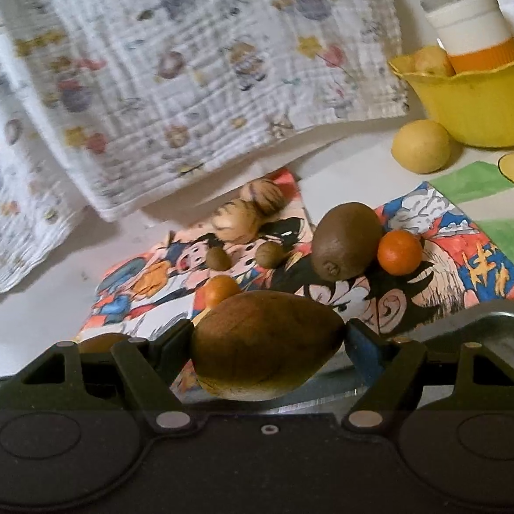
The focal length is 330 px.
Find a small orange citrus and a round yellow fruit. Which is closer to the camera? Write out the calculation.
Small orange citrus: pixel (400, 253), depth: about 21.6 cm
Round yellow fruit: pixel (421, 146), depth: about 28.5 cm
Depths: 21.6 < 28.5
Closer to the camera: small orange citrus
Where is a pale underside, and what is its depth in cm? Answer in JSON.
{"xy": [244, 387], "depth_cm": 11.8}
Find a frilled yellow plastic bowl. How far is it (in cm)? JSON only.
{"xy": [494, 105], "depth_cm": 21.8}
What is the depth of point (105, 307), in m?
0.430
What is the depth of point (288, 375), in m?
0.120
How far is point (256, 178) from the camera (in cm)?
42.9
